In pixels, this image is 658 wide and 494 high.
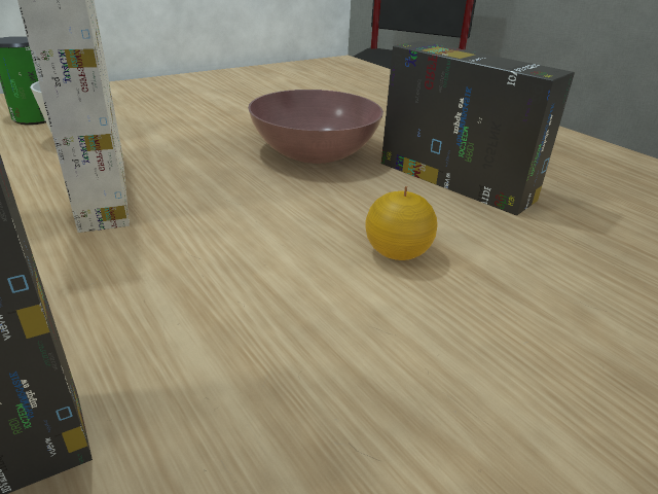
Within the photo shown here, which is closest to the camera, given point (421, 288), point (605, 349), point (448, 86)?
point (605, 349)

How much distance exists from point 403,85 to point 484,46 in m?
2.122

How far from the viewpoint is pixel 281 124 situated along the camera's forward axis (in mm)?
797

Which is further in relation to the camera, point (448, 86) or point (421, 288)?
point (448, 86)

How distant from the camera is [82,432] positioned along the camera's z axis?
30.8 cm

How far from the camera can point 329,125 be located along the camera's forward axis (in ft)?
2.673

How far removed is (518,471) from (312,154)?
474mm

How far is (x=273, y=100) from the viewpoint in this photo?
0.791 meters

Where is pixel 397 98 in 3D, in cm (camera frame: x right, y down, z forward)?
(9.2, -19.9, 68.0)

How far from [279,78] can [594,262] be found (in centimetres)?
80.3

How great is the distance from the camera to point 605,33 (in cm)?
230.2

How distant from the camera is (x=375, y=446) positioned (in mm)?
338

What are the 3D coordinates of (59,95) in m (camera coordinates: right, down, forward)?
(-0.250, -0.141, 0.475)

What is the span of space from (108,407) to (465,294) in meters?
0.317

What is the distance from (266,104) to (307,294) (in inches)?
16.16

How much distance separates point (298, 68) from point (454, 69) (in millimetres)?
676

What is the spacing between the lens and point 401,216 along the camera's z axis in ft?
1.600

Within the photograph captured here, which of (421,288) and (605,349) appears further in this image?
(421,288)

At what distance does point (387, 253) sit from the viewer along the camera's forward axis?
1.666 feet

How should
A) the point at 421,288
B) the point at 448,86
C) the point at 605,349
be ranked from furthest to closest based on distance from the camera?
the point at 448,86 → the point at 421,288 → the point at 605,349

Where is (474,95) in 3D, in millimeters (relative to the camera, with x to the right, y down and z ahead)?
(173, -180, 602)

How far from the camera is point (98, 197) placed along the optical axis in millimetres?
536
